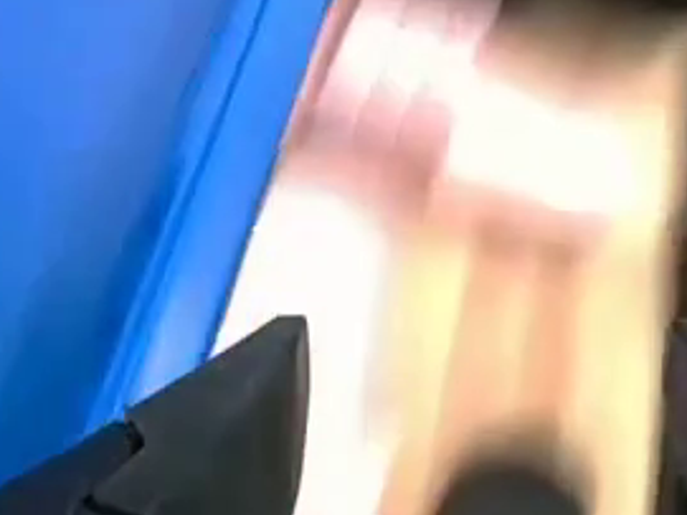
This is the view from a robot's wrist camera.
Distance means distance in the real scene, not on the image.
Q1. How far do you reckon the spot at (181,280) is from the spot at (36,513)?
A1. 15.2cm

Q2. The spot at (247,358) or the spot at (211,298): which one is farther away from the camera?
A2. The spot at (211,298)

Q3. Please give distance of the spot at (247,358) from the spot at (211,298).
A3. 12.3cm

Q4. hey which is further back, the spot at (239,229) or the spot at (36,513)
A4. The spot at (239,229)

